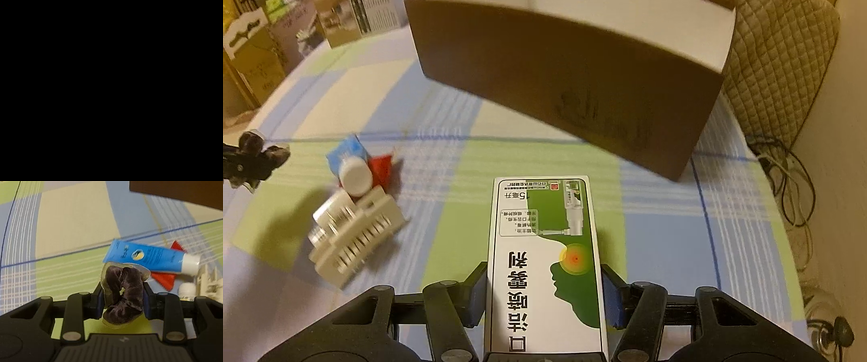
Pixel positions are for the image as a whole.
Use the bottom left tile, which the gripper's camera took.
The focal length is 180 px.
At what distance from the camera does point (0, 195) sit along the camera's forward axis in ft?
1.156

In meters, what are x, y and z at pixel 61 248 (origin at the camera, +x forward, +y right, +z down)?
(0.282, -0.083, -0.037)

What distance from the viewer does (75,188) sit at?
1.132 ft

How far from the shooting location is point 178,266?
0.213m

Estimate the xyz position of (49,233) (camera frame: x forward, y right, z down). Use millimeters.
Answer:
(296, -111, -65)

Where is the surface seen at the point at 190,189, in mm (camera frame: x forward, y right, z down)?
(286, 149, -152)

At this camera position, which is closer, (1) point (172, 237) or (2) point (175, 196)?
(1) point (172, 237)

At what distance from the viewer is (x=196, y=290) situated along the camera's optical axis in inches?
8.47

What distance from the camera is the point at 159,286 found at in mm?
248

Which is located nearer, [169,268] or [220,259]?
[169,268]

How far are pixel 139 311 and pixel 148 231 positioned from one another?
0.187 metres

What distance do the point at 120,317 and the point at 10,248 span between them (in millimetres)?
254

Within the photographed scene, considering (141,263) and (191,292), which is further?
(141,263)

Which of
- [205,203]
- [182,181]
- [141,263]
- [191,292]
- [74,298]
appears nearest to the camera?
[74,298]

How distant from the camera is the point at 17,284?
0.840 ft

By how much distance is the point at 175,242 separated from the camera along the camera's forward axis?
261mm

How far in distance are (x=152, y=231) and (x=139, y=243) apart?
33mm

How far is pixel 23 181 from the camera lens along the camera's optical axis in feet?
1.211

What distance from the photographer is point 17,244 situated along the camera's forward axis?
0.289m

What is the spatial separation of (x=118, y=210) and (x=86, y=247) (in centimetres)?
9.7

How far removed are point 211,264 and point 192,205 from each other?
5.32 inches

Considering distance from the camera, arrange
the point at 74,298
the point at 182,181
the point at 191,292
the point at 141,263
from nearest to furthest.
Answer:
1. the point at 74,298
2. the point at 191,292
3. the point at 141,263
4. the point at 182,181

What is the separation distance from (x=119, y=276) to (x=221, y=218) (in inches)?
11.33
